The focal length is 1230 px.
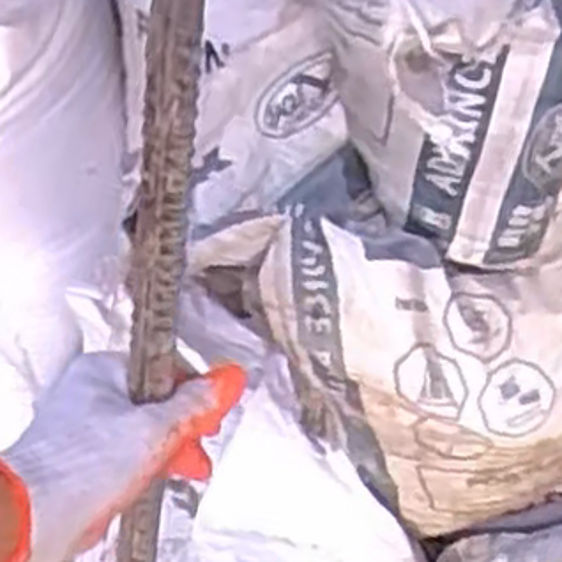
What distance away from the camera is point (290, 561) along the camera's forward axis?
0.909 metres

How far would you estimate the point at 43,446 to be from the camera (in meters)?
0.605

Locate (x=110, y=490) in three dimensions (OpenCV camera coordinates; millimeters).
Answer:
(-82, 101, 599)

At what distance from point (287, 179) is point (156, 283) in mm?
325

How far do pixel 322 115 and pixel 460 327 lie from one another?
0.664 feet

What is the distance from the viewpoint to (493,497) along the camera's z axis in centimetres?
89.4

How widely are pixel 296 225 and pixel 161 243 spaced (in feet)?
0.740

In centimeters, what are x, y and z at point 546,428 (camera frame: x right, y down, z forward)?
(17.9, 9.9, 81.9)

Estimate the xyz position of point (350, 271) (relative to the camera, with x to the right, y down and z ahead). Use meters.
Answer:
(0.044, -0.006, 0.778)

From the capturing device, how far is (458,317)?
820 millimetres

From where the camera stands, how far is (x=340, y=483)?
0.964 metres

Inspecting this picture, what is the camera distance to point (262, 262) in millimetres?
821

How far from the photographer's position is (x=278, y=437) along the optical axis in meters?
0.972

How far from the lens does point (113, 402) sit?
2.069 feet

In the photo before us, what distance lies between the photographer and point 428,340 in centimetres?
80.7
